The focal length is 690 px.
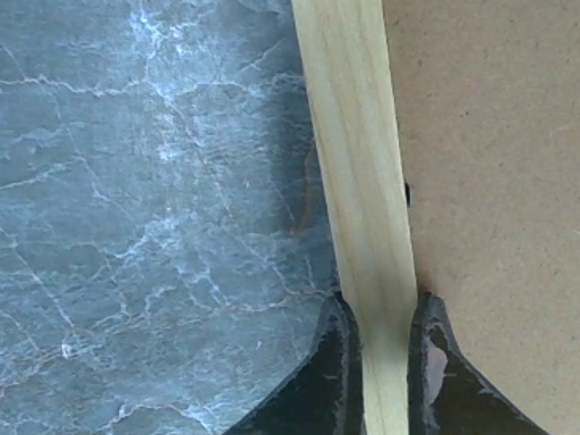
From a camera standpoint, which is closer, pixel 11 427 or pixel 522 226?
pixel 522 226

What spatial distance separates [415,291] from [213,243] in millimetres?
46

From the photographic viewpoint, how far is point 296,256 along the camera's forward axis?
15.3cm

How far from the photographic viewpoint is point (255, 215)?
149 millimetres

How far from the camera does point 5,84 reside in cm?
14.1

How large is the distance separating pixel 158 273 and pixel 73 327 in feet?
0.078

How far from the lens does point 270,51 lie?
13.5 cm

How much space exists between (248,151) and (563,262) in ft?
0.231

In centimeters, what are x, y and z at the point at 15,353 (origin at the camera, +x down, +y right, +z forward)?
(3.1, -6.1, 16.5)

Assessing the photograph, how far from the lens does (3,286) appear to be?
15.8 centimetres

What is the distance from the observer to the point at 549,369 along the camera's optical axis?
0.152 metres

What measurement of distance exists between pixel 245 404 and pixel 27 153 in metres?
0.074

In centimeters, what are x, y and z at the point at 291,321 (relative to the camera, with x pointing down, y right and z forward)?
(2.4, 0.1, 15.9)

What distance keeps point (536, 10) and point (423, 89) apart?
25mm

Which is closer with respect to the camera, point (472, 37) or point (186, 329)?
point (472, 37)

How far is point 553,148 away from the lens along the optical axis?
13.0 centimetres

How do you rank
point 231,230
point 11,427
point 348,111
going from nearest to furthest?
1. point 348,111
2. point 231,230
3. point 11,427

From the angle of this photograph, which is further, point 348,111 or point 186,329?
point 186,329

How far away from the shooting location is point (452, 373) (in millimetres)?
97

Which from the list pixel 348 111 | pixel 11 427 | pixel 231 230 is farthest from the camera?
pixel 11 427

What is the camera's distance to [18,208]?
0.495ft

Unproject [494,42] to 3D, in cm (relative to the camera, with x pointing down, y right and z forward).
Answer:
(-3.2, 3.8, 12.2)
